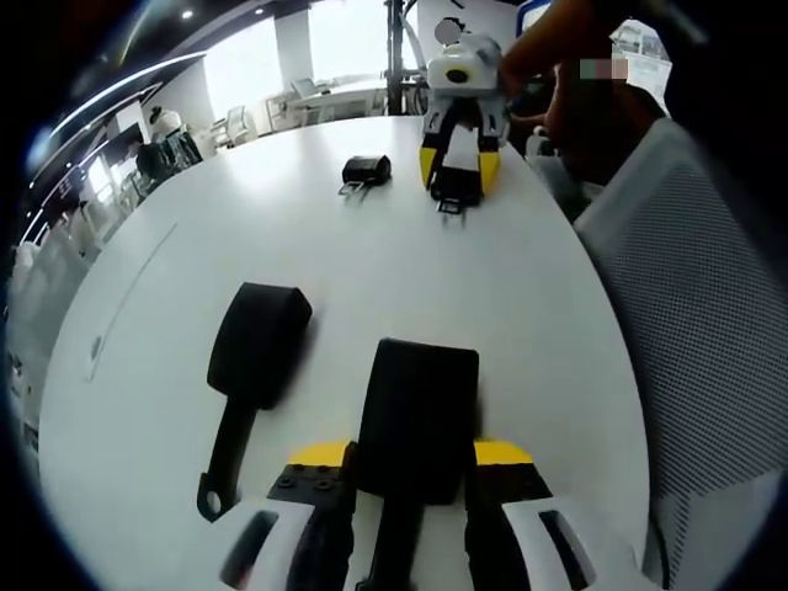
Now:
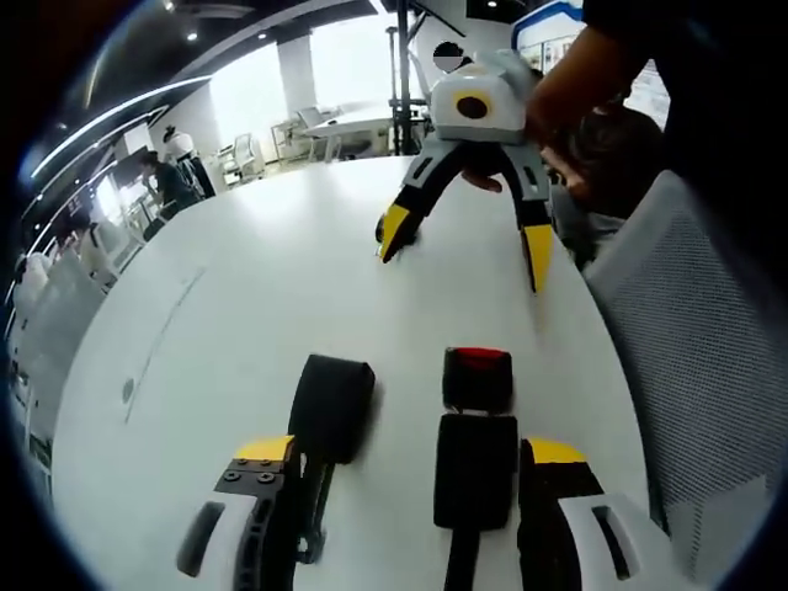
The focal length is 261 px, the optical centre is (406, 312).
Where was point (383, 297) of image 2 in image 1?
[340, 234]
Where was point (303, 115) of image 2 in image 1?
[297, 86]
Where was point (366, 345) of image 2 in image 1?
[313, 280]
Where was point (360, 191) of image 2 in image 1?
[338, 145]
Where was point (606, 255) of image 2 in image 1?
[597, 204]
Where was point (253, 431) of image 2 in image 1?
[191, 375]
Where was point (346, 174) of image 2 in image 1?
[328, 132]
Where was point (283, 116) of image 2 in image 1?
[279, 89]
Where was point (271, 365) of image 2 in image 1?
[218, 305]
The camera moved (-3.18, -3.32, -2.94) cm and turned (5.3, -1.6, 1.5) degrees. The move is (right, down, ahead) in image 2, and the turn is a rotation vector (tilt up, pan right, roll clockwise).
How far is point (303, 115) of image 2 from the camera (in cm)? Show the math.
In image 1: (297, 86)
Lens distortion: too large to triangulate
Estimated depth ≈ 152.3 cm
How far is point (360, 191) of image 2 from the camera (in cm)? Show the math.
In image 1: (338, 145)
Lens distortion: too large to triangulate
Estimated depth ≈ 44.5 cm
